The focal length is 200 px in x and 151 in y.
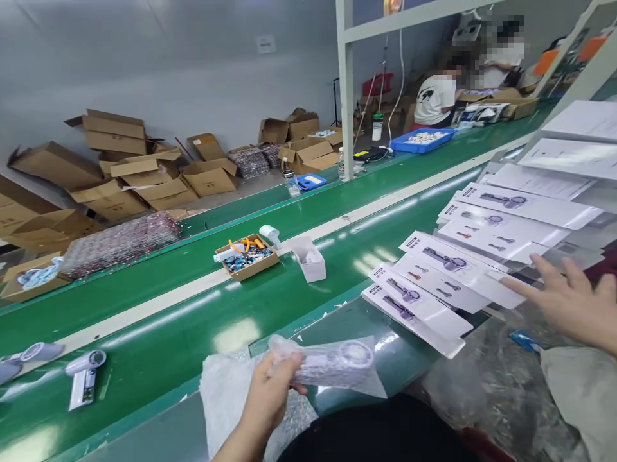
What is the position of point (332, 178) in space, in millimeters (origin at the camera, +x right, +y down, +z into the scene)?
(160, -464, 1344)

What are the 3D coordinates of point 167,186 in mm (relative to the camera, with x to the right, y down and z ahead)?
(-1797, -757, 2515)

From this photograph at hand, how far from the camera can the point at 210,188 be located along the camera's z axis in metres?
2.715

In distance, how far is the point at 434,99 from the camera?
2.409 meters

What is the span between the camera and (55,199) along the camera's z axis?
2.670 m

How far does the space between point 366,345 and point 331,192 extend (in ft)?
3.983

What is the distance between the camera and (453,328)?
47.7 cm

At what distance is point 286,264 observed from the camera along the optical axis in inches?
34.28

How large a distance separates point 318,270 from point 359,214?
1.671 ft

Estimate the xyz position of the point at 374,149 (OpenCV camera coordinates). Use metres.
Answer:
(0.503, -0.830, 1.555)

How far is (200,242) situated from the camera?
3.690 feet

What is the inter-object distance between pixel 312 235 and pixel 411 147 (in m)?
1.332

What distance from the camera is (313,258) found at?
61.1cm

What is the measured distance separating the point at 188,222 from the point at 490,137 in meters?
2.707

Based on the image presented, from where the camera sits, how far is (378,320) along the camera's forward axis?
606mm

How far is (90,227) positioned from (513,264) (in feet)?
11.204

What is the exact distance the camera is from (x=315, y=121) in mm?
3859

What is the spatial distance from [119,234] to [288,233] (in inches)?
37.24
